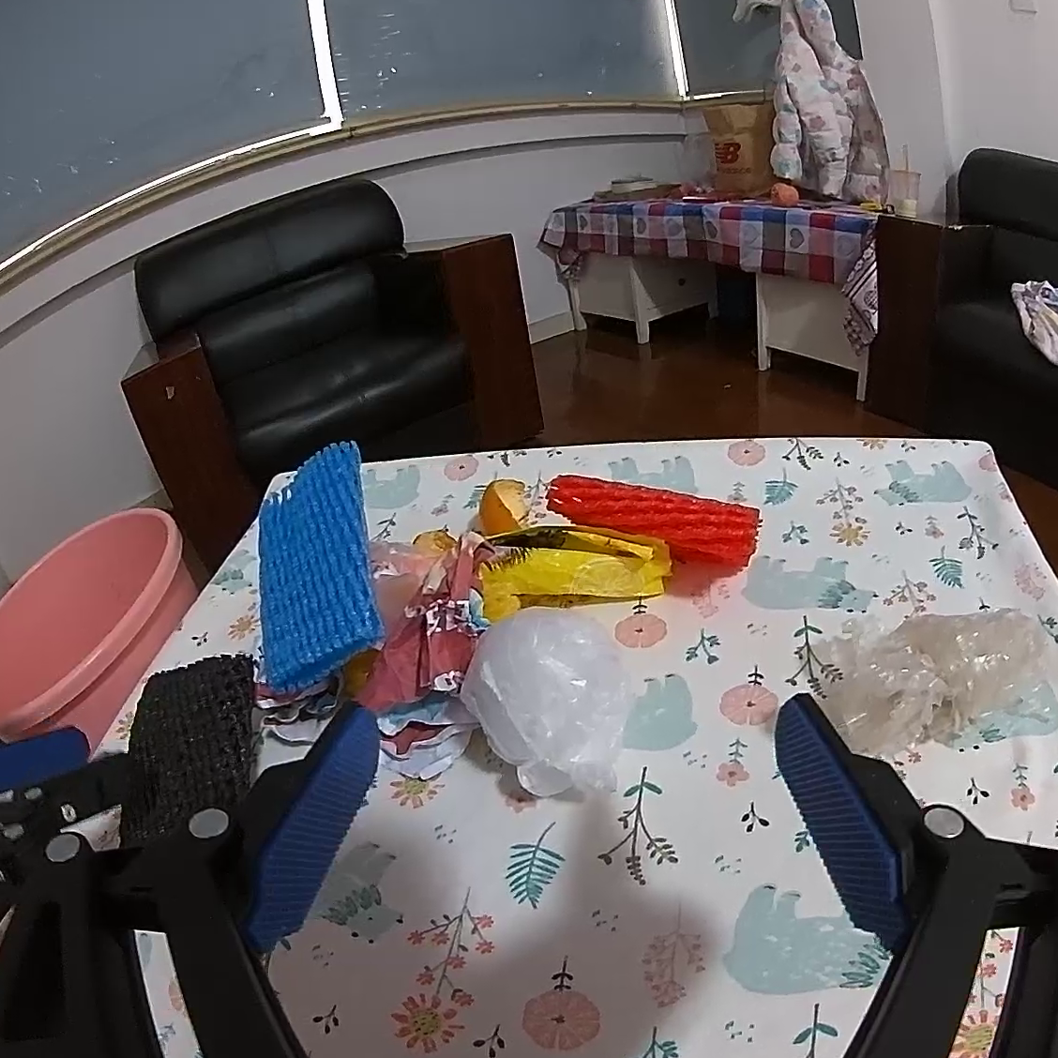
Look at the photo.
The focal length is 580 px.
Check whether the width of the white plastic bag is under 12 centimetres. Answer: Yep.
Determine whether the checked-cloth side table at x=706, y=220 or the white plastic bag is closer to the camera. Answer: The white plastic bag.
Depth reading at the floral animal-print cloth in centimeters? Round it. Answer: 15 centimetres.
